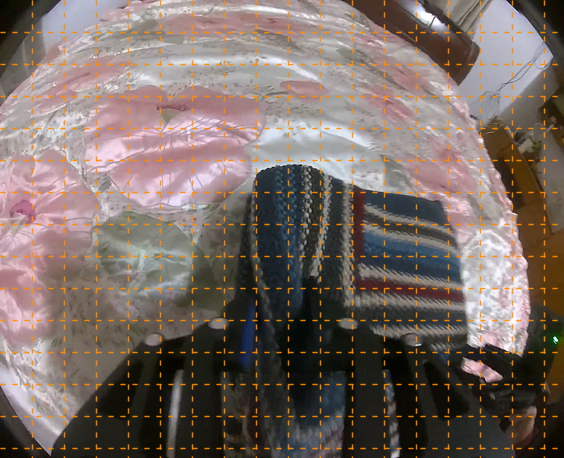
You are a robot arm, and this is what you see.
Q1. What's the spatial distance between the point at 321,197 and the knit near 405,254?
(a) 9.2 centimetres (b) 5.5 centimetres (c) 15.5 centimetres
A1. a

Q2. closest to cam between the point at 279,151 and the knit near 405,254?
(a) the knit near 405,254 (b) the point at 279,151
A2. a

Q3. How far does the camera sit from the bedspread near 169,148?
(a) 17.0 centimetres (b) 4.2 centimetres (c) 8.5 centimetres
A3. a

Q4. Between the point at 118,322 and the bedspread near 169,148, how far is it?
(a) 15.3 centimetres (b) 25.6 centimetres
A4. a

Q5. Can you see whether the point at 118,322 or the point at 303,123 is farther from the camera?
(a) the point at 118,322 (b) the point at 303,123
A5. b

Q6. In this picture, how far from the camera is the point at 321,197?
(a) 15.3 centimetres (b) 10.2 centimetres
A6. a

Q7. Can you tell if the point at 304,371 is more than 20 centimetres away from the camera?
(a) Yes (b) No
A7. b

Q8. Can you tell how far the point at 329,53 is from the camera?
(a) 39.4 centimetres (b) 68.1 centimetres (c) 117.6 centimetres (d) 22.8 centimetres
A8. a

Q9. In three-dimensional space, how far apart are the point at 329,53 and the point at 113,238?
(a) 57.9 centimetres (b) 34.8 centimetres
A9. a

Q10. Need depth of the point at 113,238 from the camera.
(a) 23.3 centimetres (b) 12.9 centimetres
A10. b

